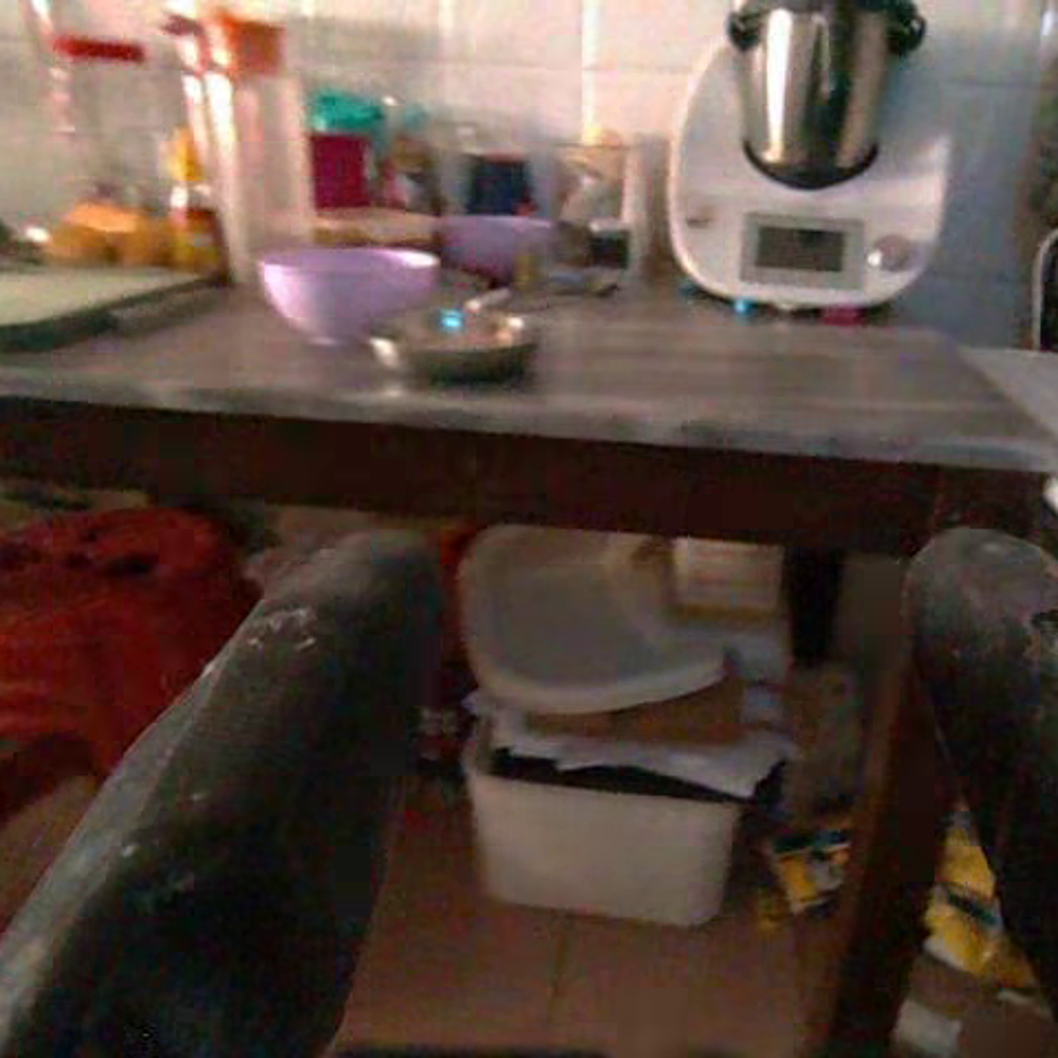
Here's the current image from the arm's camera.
Stitching this image onto the right end of a panorama, would the lilac plastic bowl at (325, 309) sit nearer the stitch line than the far edge?
yes
Where, left or right, would the lilac plastic bowl at (325, 309) be in a left-right mirrored copy of the picture?
right
